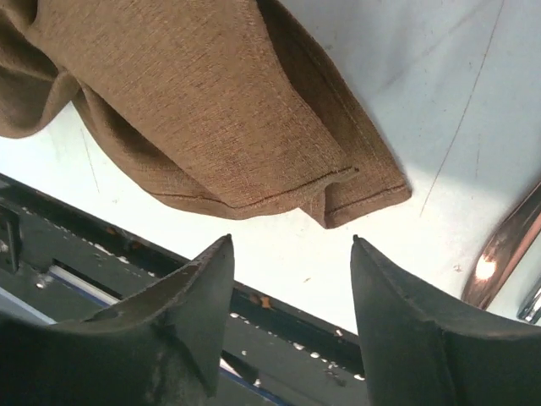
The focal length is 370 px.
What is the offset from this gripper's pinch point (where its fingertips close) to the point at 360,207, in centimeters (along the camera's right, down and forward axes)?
(4.3, -1.4, 5.7)

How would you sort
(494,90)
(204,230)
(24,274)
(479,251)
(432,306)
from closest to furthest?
(432,306), (494,90), (479,251), (204,230), (24,274)

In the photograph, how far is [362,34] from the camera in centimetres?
18.1

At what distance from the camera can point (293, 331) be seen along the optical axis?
26.3cm

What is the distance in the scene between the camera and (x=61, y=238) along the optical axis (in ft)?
1.149

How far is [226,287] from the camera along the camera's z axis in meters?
0.136

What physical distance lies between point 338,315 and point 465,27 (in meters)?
0.180

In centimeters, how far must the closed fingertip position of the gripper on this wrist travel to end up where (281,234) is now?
9.2

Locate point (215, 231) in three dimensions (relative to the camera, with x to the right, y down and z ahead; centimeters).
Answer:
(-3.8, 2.0, 26.4)

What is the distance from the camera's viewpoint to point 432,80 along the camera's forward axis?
0.173 m

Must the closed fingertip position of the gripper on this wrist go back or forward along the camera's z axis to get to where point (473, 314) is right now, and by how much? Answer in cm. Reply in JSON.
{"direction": "back", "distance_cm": 7.5}

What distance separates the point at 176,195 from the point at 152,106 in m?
0.066

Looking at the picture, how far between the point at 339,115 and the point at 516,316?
0.146 metres

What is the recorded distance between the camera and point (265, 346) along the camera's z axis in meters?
0.276

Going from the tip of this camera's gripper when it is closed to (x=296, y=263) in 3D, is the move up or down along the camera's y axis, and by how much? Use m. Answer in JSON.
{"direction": "down", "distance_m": 0.023}

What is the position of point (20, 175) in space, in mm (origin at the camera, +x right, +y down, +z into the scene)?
(-230, -25, 351)

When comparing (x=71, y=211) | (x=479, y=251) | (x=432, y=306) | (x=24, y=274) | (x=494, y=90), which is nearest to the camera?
(x=432, y=306)

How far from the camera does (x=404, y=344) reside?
79 millimetres

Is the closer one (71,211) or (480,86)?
(480,86)

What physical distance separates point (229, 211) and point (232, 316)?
0.329ft

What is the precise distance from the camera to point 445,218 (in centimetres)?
18.9

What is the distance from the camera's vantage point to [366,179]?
0.654ft

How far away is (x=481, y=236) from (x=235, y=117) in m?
0.141

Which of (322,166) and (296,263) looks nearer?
(322,166)

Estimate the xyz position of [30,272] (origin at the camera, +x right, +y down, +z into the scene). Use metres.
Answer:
(-0.243, 0.071, 0.385)

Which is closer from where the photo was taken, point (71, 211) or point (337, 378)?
point (337, 378)
